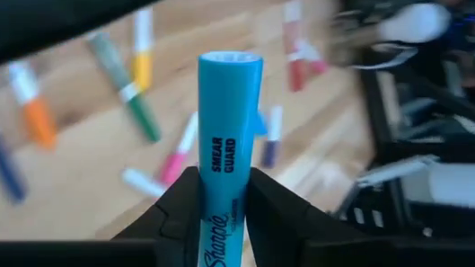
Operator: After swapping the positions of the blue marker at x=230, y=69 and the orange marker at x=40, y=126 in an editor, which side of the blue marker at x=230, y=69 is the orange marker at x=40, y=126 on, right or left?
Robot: right
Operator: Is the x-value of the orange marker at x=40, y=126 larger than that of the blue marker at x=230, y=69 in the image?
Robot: no
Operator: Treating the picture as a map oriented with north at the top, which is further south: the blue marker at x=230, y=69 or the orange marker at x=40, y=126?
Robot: the orange marker
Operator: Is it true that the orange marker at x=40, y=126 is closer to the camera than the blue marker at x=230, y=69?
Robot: no
